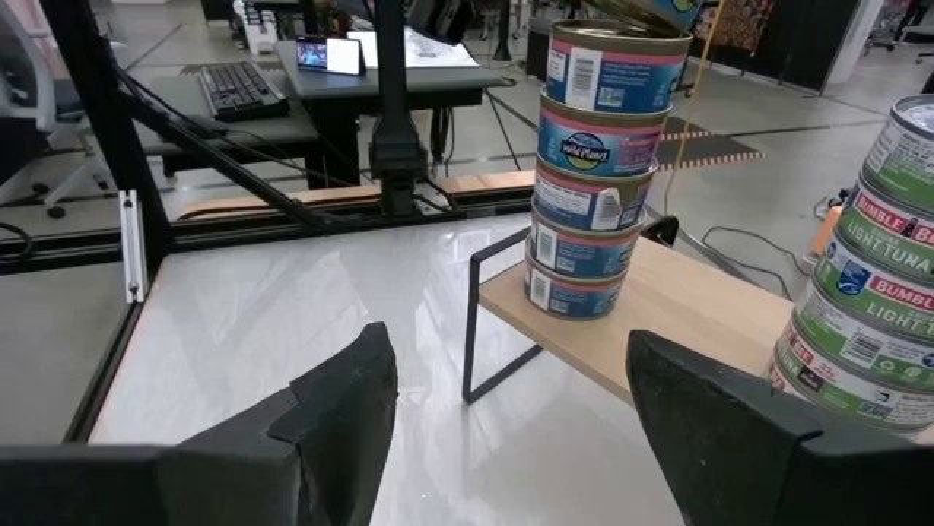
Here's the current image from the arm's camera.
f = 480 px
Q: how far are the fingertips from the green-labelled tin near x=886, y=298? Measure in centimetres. 23.4 centimetres.
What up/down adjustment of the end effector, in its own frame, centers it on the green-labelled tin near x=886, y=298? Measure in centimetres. It's 4.2 centimetres down.
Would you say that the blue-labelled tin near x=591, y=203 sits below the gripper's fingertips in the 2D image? No.
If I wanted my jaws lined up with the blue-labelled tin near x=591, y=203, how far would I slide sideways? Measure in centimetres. 7.3 centimetres right, approximately.
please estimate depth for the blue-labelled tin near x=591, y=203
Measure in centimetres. It's 32.6 centimetres away.
